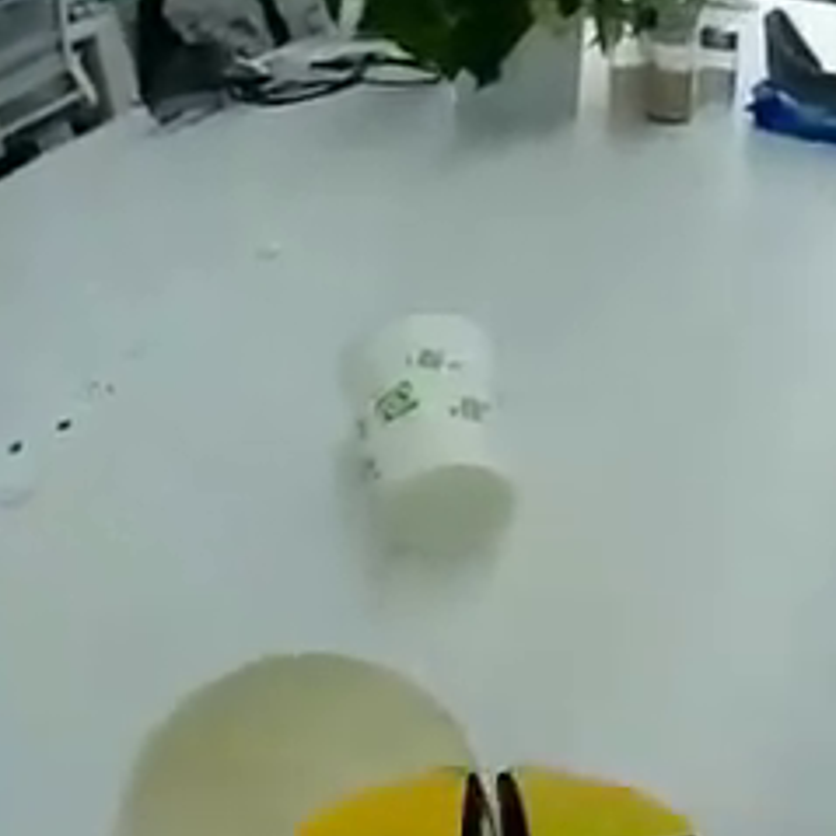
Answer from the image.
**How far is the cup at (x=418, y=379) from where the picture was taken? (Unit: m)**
0.289 metres

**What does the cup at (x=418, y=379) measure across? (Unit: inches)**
2.0 inches

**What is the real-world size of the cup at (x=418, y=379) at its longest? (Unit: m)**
0.096 metres

